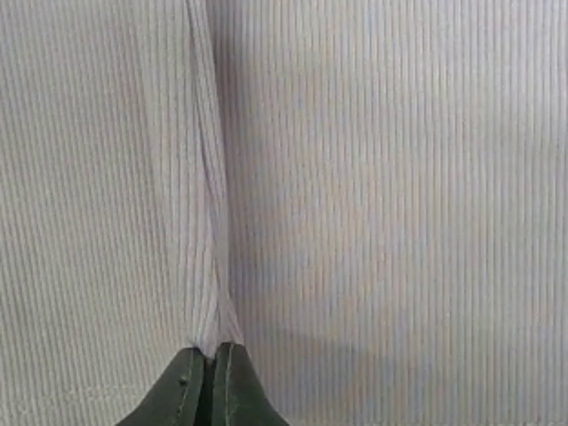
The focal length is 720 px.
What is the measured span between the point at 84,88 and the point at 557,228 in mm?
113

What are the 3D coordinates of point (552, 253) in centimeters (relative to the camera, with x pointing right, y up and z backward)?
(6.0, -0.9, -16.4)

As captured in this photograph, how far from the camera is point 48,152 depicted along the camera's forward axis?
17.3 centimetres

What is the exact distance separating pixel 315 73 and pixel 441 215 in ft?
0.139

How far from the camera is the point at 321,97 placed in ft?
0.539

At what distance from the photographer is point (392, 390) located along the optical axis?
0.565ft

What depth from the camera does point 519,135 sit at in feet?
0.524

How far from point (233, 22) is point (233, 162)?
0.031m

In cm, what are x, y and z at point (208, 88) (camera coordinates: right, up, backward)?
(-1.7, 2.8, -16.3)

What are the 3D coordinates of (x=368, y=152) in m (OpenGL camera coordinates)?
(0.019, 0.013, -0.165)

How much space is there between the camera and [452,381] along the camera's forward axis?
170mm

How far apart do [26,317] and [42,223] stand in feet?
0.080

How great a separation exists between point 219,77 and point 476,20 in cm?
5.6

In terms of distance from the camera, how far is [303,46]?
163 millimetres

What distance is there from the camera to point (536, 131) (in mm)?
159

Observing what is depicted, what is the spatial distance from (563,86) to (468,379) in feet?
0.225

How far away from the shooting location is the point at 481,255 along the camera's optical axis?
0.165 m

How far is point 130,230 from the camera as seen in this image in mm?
173
